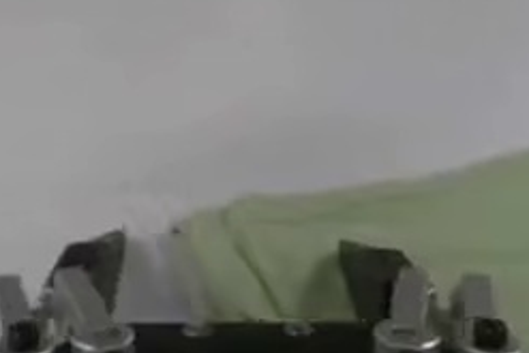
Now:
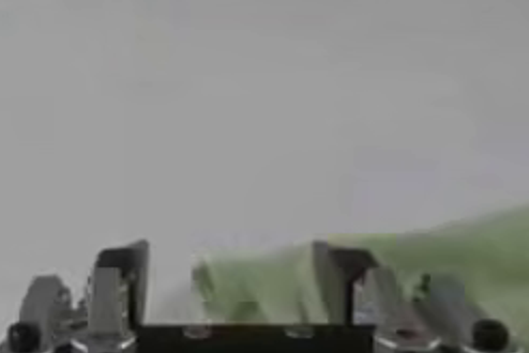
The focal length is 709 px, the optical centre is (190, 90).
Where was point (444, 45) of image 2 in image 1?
out of view
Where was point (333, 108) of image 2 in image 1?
[508, 242]
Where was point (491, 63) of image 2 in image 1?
out of view
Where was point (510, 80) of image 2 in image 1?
out of view
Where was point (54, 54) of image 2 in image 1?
out of view
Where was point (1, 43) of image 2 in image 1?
out of view
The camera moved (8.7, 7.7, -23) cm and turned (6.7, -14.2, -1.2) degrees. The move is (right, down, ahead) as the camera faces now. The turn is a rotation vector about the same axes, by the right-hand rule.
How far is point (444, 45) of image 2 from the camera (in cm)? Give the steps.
Same point in image 1: out of view, so can't triangulate
Estimated depth: about 50.8 cm
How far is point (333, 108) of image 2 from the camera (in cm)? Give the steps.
Same point in image 1: (508, 242)
Lens distortion: small
With the camera's turn undone = (508, 242) rotated by (-6.7, 14.2, 1.2) degrees = (764, 376)
Shift in x = 764 - 333 = 431 px
Pixels from centre = 764 - 190 = 574 px
Depth = (focal length * move right - pixels from centre * move ahead) / shift = (709 * 8.7 - 574 * (-23)) / 431 = (6168.3 - (-13202)) / 431 = 19370.3 / 431 = 44.9 cm
